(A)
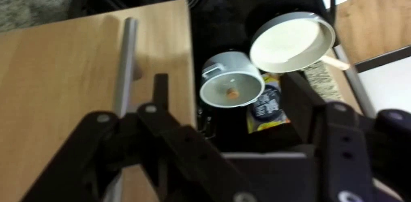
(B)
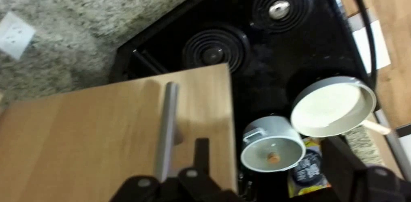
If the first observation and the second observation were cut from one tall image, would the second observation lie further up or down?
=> Up.
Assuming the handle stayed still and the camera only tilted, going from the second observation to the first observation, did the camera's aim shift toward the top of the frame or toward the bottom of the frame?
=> Toward the bottom of the frame.
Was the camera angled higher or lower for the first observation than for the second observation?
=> Lower.
